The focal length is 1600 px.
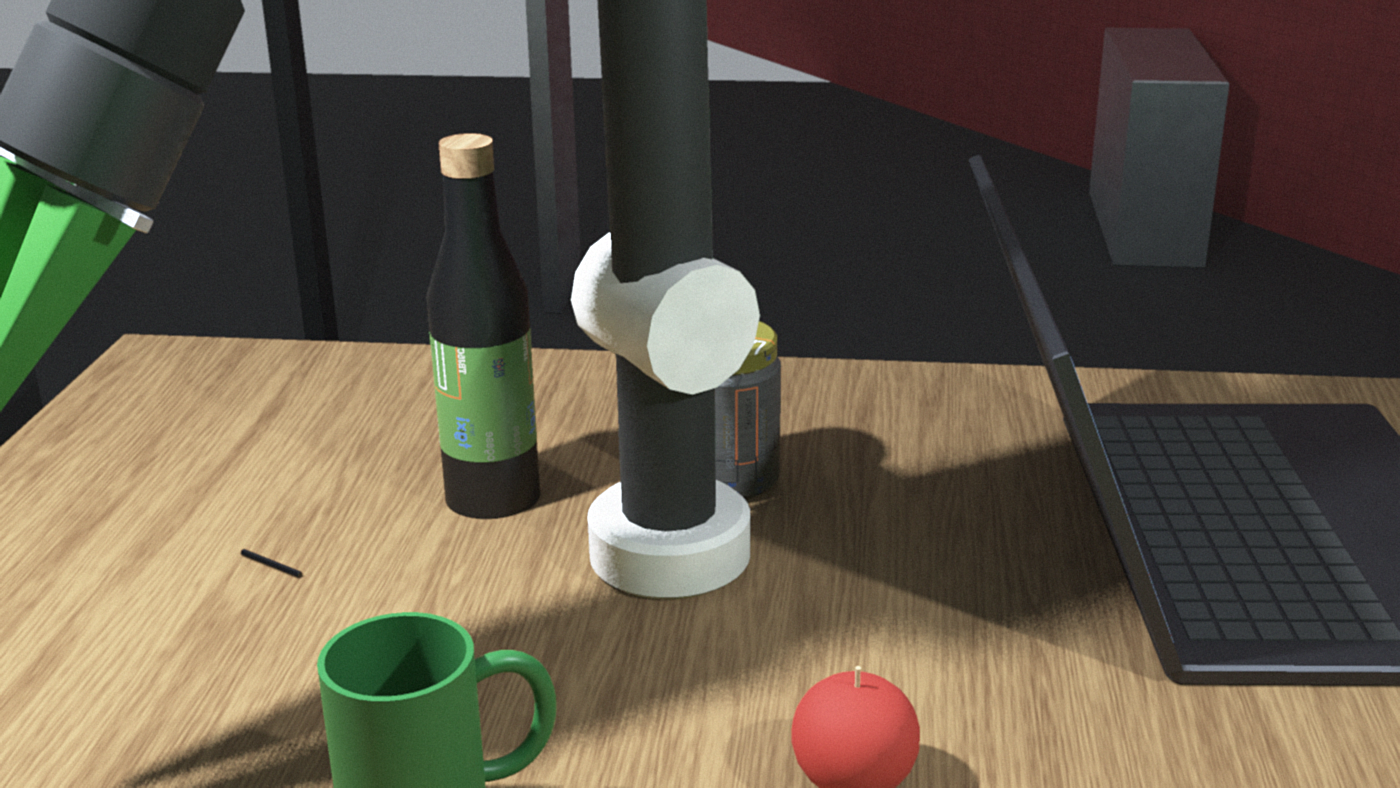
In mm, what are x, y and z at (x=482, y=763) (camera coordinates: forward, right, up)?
(713, -97, -164)

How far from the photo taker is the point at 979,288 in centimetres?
361.5

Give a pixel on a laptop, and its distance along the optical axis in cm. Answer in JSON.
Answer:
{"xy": [1239, 519], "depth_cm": 95.1}

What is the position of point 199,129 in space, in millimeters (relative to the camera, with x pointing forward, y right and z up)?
(4862, -1518, 802)

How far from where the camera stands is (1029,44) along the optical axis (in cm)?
447.3

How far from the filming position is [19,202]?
67.1 centimetres

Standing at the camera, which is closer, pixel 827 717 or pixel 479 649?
pixel 827 717

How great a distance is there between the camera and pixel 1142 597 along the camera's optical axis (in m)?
0.801

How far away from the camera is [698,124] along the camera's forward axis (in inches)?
31.94

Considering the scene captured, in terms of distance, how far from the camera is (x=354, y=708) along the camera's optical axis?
0.663 meters

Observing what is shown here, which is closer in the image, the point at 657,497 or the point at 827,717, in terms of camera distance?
the point at 827,717

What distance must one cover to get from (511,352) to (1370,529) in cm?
51.5

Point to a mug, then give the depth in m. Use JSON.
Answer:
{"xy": [422, 721], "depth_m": 0.667}

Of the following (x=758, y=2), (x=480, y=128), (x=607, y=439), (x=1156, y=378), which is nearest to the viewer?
(x=607, y=439)

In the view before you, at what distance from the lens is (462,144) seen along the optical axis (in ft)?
2.986

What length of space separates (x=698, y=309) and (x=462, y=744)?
265 millimetres

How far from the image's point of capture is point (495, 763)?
2.398 feet

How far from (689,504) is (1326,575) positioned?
0.357m

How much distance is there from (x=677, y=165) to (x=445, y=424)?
252mm
